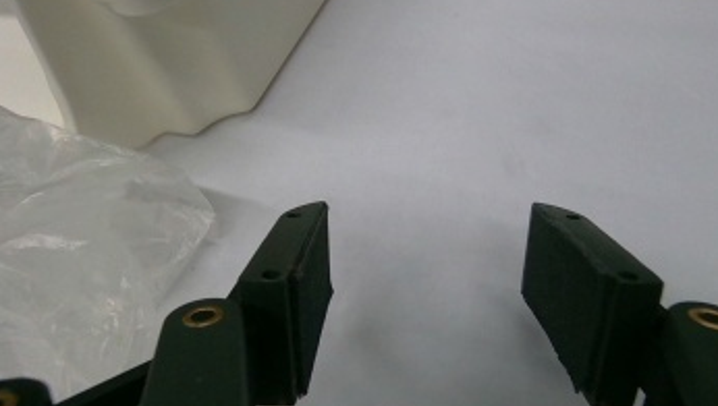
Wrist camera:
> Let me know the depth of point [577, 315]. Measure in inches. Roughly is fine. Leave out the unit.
3
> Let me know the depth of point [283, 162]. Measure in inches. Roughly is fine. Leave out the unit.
6
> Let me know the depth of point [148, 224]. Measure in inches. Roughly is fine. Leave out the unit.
5
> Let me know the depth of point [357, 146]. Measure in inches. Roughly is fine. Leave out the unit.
6
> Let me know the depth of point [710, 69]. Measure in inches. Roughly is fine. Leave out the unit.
6
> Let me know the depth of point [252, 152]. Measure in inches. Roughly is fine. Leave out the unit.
6
